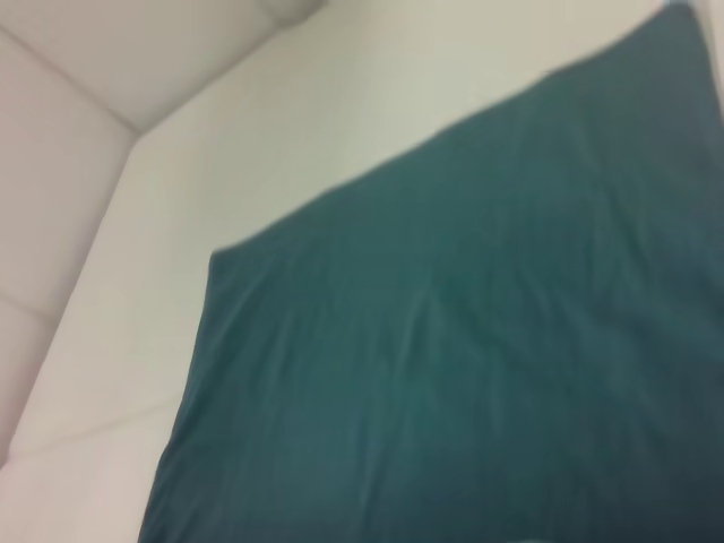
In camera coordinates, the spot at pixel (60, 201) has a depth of 112.1 centimeters.
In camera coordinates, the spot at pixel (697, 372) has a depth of 35.6 centimeters.
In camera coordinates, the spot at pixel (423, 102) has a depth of 67.6 centimeters.
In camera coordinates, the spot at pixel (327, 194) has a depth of 70.9 centimeters.
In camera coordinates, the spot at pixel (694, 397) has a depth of 35.1 centimeters.
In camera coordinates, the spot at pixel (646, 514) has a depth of 33.6 centimeters.
